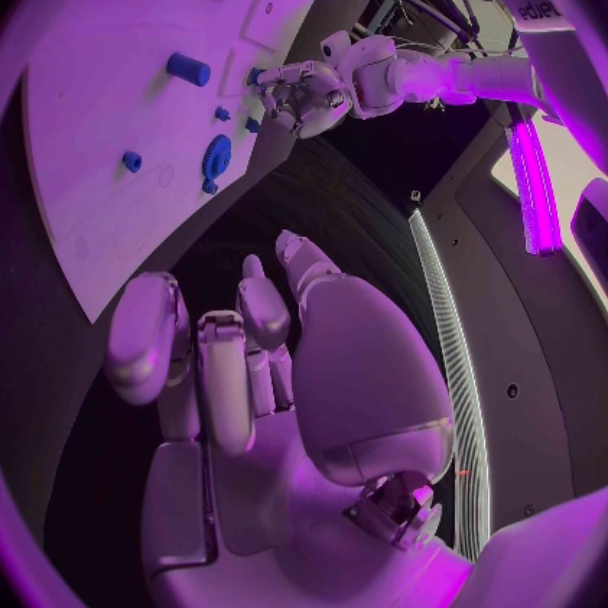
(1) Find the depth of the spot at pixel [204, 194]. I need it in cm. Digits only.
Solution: 29
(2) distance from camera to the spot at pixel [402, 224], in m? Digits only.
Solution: 2.32
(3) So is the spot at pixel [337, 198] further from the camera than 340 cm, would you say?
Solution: no
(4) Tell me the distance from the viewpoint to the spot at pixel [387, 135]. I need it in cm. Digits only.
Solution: 211
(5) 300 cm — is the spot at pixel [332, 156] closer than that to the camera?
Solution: yes
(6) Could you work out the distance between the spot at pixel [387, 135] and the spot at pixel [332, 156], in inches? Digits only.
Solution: 34
